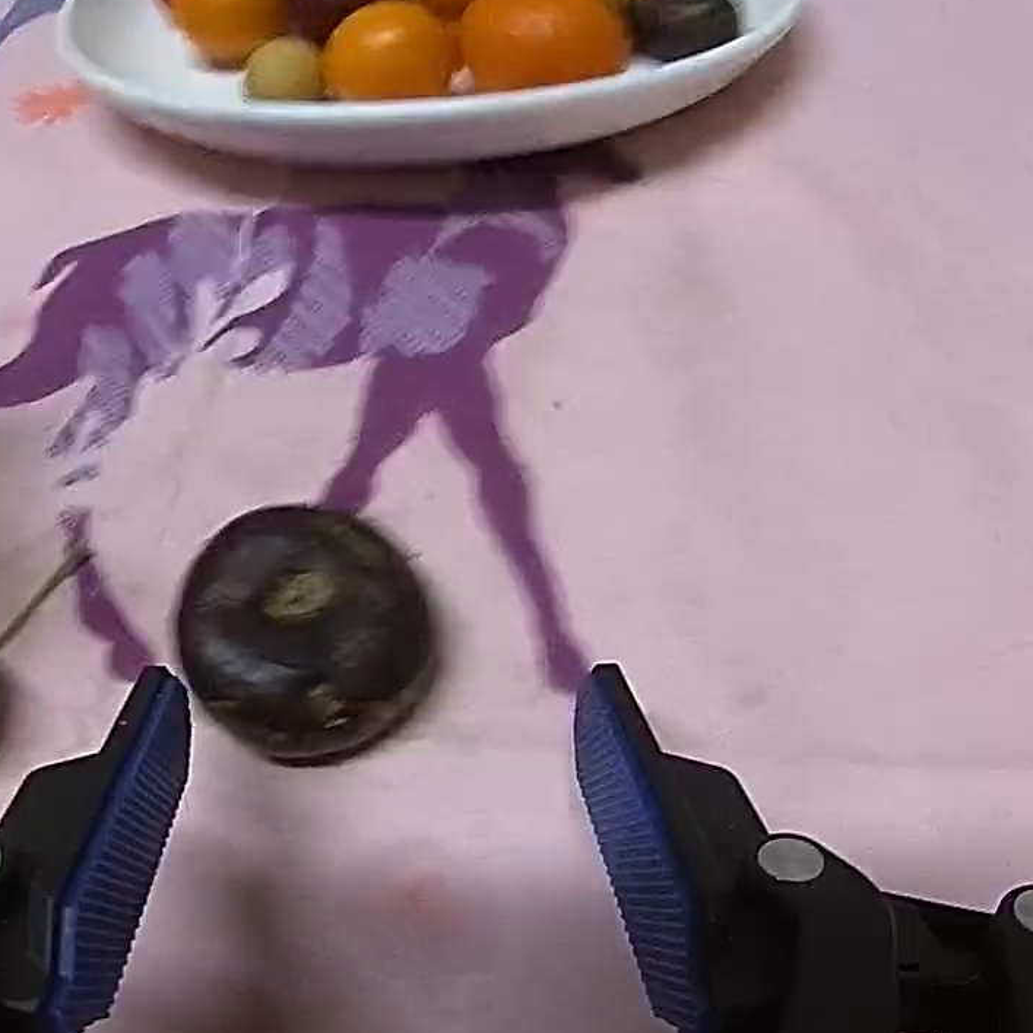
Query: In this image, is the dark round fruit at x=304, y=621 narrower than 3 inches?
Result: yes
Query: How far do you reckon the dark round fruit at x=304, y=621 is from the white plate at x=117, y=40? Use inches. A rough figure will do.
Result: 9 inches
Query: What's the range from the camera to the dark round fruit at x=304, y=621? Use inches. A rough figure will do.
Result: 5 inches
